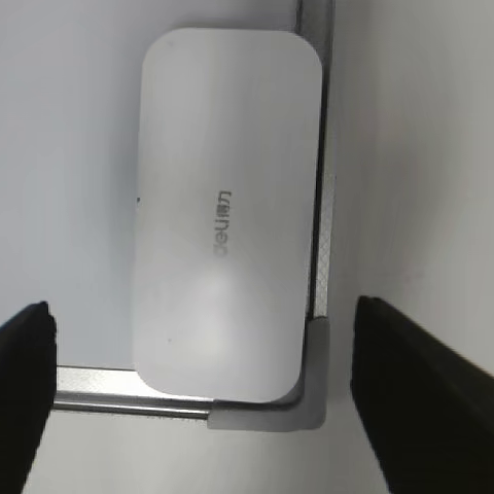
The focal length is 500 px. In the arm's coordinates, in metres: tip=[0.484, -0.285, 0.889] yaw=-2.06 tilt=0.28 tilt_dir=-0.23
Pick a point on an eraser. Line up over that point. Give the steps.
Eraser: at (225, 206)
Where the gripper would land: (210, 279)
Error right in the picture: about 0.005 m
Error up in the picture: about 0.024 m
Picture right, in the arm's axes = (cos(yaw), sin(yaw)) = (cos(-2.06), sin(-2.06)) = (-0.470, -0.883)
Picture up, in the arm's axes = (-sin(yaw), cos(yaw)) = (0.883, -0.470)
Move = error right * picture right + error up * picture up = 0.005 * (-0.470, -0.883) + 0.024 * (0.883, -0.470) = (0.019, -0.016) m
Target = tip + move = (0.484, -0.285) + (0.019, -0.016) = (0.503, -0.301) m
Length of the move = sqrt(0.019^2 + (-0.016)^2) = 0.025 m
Lined up to begin with (within 0.02 m)? 0.025 >= 0.02, so no
